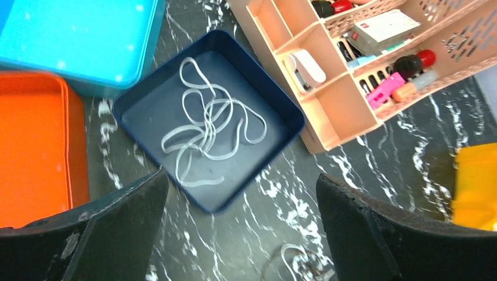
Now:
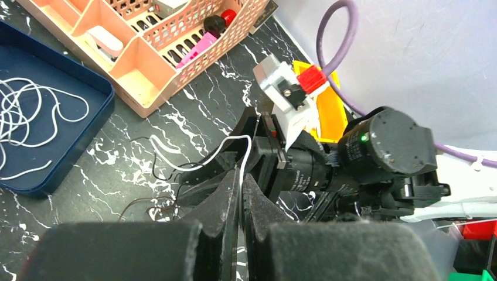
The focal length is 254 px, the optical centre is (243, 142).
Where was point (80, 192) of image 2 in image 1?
[238, 218]
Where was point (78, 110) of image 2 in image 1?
[257, 132]
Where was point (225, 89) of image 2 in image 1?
[398, 142]
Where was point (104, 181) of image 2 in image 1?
[261, 213]
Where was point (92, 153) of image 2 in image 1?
[258, 179]
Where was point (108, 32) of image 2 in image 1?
[313, 59]
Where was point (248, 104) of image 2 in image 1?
[418, 166]
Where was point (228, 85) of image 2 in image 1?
[401, 138]
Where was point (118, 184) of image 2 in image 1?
[273, 220]
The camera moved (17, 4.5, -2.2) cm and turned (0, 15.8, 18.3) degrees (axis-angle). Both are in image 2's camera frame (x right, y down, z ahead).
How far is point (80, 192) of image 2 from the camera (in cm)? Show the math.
In image 1: (238, 218)
Lens distortion: small
Without the rotation = (238, 218) rotated by (0, -15.8, -18.3) degrees = (193, 229)
Disparity in x = 193 − 80 = 113 px
Pixels from centre = 193 − 243 = -50 px
Depth = (focal length × move right − pixels from centre × move ahead) ÷ disparity = (254 × 17 − (-50) × (-2.2)) ÷ 113 = (4318 − 110) ÷ 113 = 4208 ÷ 113 = 37.2 cm
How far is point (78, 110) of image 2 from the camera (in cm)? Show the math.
In image 1: (257, 132)
Lens distortion: small
Without the rotation = (257, 132) rotated by (0, -15.8, -18.3) degrees = (183, 139)
Disparity in x = 183 − 78 = 105 px
Pixels from centre = 183 − 243 = -60 px
Depth = (focal length × move right − pixels from centre × move ahead) ÷ disparity = (254 × 17 − (-60) × (-2.2)) ÷ 105 = (4318 − 132) ÷ 105 = 4186 ÷ 105 = 39.9 cm
